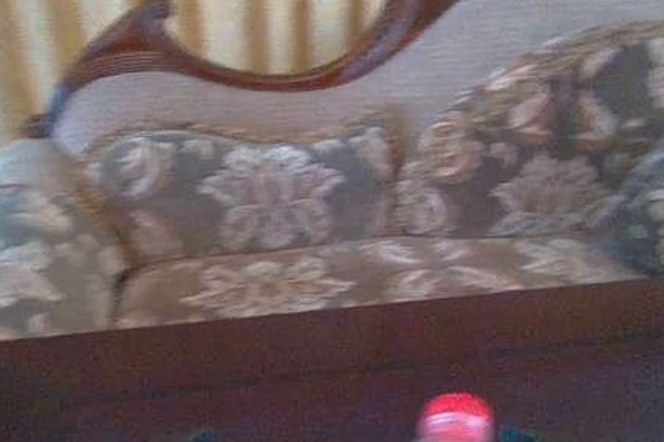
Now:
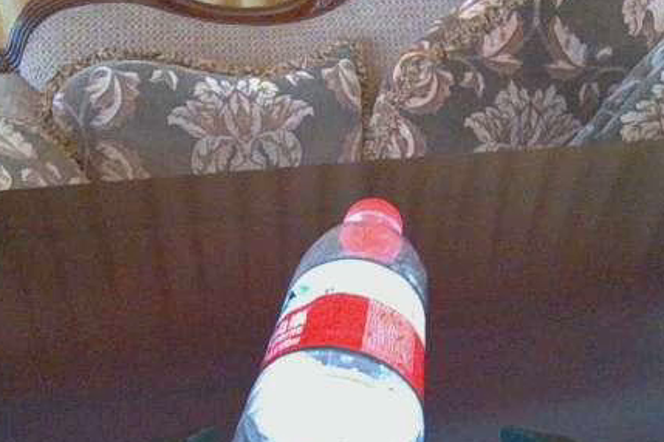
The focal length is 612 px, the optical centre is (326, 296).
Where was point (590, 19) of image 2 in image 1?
[618, 92]
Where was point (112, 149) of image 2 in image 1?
[145, 216]
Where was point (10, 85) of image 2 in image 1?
[46, 152]
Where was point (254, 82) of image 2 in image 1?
[285, 151]
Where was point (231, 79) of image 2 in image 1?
[262, 147]
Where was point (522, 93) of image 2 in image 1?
[549, 163]
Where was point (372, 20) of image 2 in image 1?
[401, 88]
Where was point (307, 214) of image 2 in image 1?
[368, 370]
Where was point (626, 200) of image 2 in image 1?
out of view
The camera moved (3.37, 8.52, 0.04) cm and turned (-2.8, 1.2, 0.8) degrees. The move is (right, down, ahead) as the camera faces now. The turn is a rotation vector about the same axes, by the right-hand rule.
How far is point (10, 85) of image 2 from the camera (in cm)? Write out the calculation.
Same point in image 1: (46, 152)
Lens distortion: small
Corrected for the turn = (46, 152) rotated by (2.8, -1.2, -0.8) degrees = (24, 123)
Parallax in y = 123 − 85 = 38 px
Pixels from centre = 123 − 296 = -173 px
Depth = (focal length × move down − pixels from centre × move ahead) ÷ parallax = (612 × 8.52 − (-173) × 0.04) ÷ 38 = (5214.24 − (-6.92)) ÷ 38 = 5221.16 ÷ 38 = 137.4 cm
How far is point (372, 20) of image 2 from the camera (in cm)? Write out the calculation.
Same point in image 1: (401, 88)
Lens distortion: small
Corrected for the turn = (401, 88) rotated by (2.8, -1.2, -0.8) degrees = (386, 54)
Parallax in y = 54 − 20 = 34 px
Pixels from centre = 54 − 296 = -242 px
Depth = (focal length × move down − pixels from centre × move ahead) ÷ parallax = (612 × 8.52 − (-242) × 0.04) ÷ 34 = (5214.24 − (-9.68)) ÷ 34 = 5223.92 ÷ 34 = 153.6 cm
